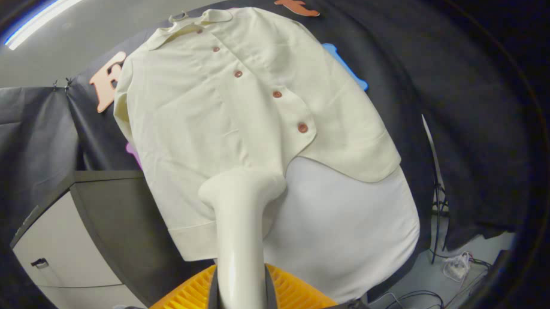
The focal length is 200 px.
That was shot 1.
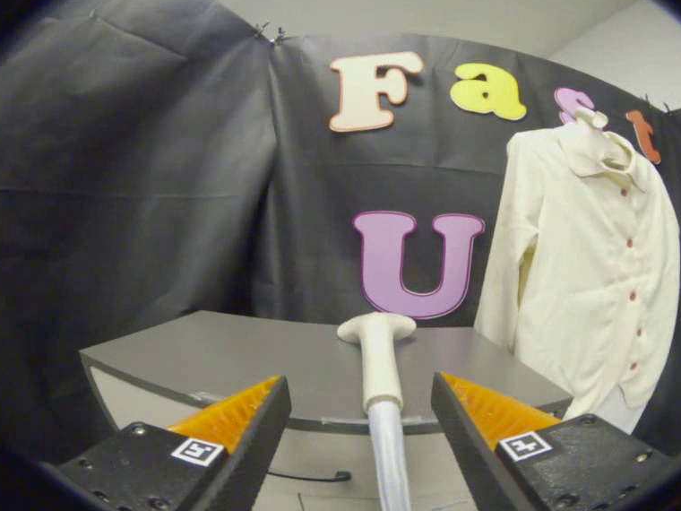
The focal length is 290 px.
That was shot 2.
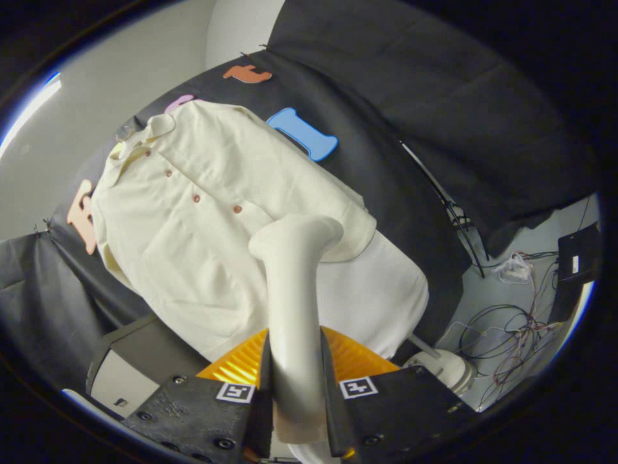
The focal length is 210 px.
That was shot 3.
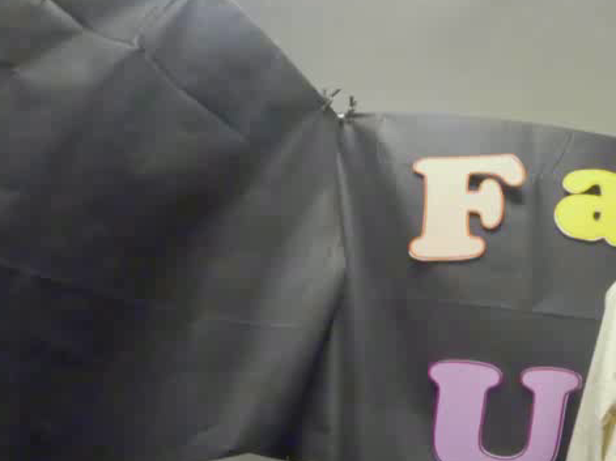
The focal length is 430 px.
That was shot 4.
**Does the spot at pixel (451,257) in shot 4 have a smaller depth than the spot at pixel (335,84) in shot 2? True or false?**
false

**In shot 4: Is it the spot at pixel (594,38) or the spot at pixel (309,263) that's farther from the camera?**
the spot at pixel (594,38)

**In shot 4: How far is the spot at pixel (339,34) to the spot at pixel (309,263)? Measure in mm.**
1618 millimetres

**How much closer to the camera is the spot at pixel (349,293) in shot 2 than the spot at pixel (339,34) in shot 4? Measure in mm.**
1231 millimetres

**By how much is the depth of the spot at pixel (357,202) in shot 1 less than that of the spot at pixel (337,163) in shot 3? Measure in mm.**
464 millimetres

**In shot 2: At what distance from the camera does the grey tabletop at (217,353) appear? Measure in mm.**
318 millimetres

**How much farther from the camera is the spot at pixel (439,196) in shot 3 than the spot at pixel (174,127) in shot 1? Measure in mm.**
548 millimetres

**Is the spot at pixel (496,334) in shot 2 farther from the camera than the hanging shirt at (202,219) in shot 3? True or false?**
true

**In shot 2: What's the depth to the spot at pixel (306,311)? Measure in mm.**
719 millimetres

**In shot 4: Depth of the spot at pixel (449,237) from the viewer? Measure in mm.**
926 millimetres

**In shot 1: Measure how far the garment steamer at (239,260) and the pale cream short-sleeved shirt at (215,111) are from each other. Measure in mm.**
255 millimetres

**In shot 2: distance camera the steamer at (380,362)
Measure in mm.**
246 millimetres

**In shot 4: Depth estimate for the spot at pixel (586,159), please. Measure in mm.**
965 millimetres

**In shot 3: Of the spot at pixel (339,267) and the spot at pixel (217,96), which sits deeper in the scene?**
the spot at pixel (217,96)

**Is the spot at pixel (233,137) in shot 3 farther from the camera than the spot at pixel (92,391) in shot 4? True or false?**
false

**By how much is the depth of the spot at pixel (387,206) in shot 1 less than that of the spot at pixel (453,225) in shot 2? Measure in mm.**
400 millimetres

